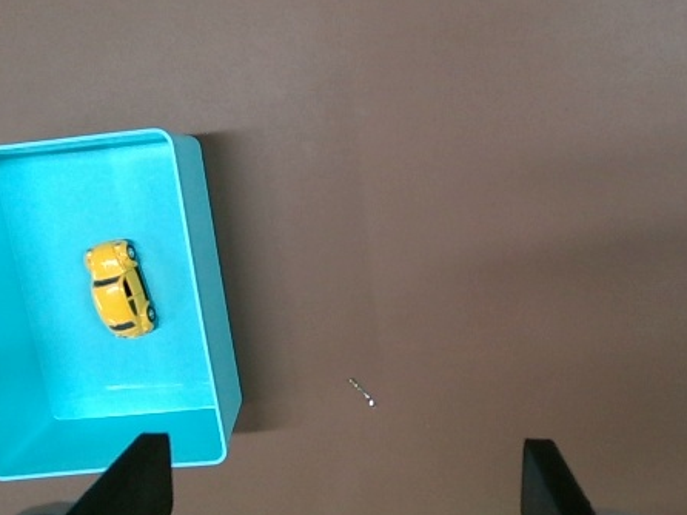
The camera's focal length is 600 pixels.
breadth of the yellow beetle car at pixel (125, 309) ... 4.9 centimeters
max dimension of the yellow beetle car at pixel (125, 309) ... 9.6 centimeters
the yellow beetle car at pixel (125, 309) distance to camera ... 57.2 centimeters
